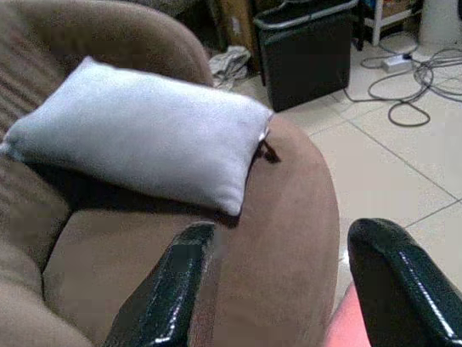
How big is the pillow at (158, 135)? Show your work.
Real span ≈ 38.2 cm
Opposite edges: (39, 106), (251, 159)
Apparent span = sqrt((251 - 39)^2 + (159 - 106)^2) = 219 px
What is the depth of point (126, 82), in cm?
61.2
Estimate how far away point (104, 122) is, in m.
0.569
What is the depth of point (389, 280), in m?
0.073
